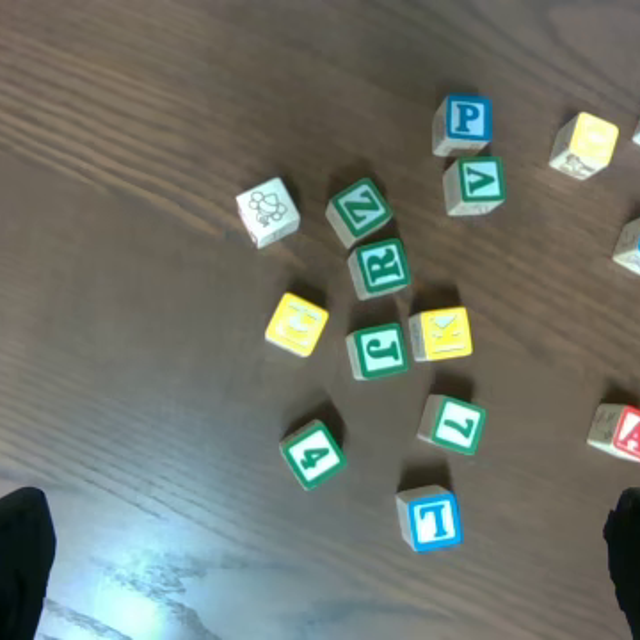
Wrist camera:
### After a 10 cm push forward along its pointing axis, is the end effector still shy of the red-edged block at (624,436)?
Yes.

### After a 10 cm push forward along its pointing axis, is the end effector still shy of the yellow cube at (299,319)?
Yes.

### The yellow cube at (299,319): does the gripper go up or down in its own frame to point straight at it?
Down.

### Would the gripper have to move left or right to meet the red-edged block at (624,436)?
Right.

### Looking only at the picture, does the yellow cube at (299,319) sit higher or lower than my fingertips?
Higher.

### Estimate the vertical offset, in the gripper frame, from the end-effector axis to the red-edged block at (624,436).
15.6 cm down.

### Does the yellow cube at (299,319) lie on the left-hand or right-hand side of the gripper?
Left.

